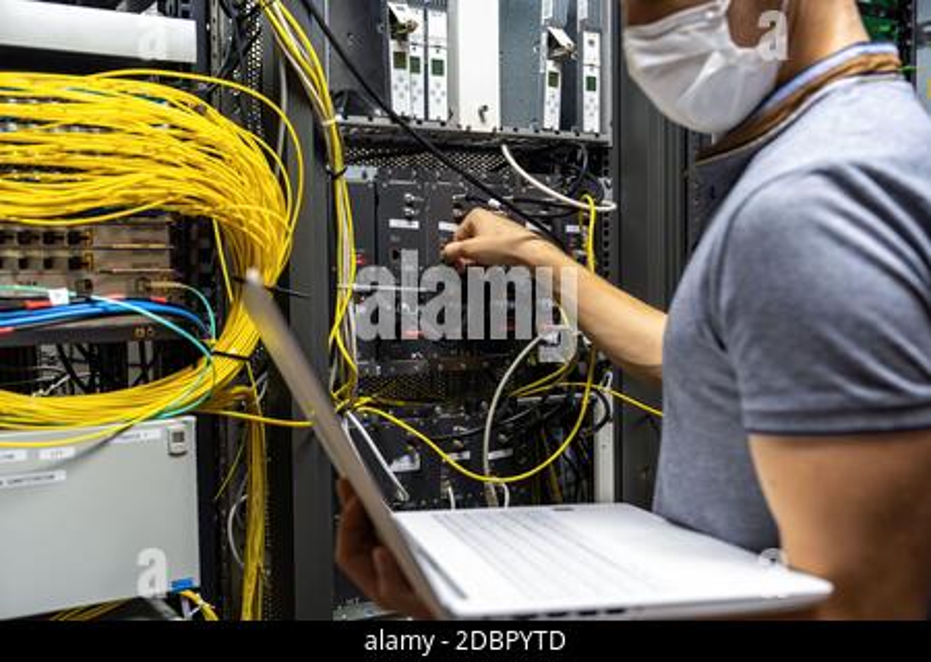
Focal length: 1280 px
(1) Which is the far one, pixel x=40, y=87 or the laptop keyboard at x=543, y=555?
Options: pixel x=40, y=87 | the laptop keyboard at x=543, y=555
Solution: pixel x=40, y=87
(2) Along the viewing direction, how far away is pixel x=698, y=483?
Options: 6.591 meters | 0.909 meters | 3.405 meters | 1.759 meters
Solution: 0.909 meters
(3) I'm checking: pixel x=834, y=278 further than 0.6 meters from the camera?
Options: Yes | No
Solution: Yes
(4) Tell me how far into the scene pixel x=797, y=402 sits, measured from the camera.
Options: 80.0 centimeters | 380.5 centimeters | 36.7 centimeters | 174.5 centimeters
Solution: 80.0 centimeters
